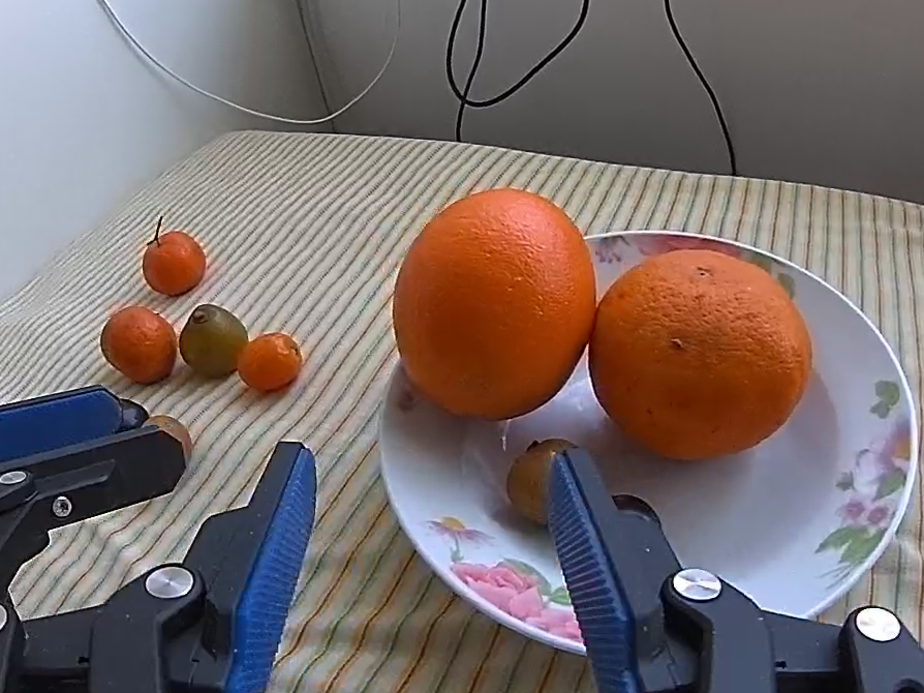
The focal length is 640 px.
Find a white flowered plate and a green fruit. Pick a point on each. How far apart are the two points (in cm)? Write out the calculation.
White flowered plate: pixel (792, 517), depth: about 16.3 cm
Green fruit: pixel (212, 340), depth: about 28.1 cm
Difference in the image plane: about 21.5 cm
Depth difference = 28.1 - 16.3 = 11.8 cm
Straight-line distance = sqrt(difference in the image plane^2 + depth difference^2) = sqrt(21.5^2 + 11.8^2) = 24.5 cm
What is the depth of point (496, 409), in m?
0.190
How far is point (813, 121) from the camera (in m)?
0.406
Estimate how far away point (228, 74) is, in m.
0.547
